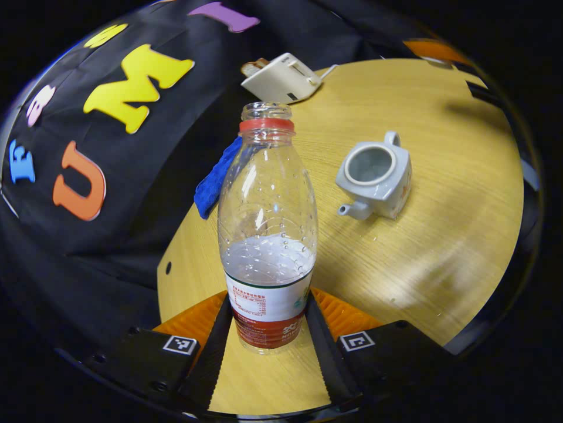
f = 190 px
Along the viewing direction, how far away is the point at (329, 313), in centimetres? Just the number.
9.6
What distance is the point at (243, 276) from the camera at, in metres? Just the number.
0.090
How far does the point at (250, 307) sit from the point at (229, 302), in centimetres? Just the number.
3.1
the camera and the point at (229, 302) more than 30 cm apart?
no
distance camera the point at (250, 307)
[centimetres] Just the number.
9.4
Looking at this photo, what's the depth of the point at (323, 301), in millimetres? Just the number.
113
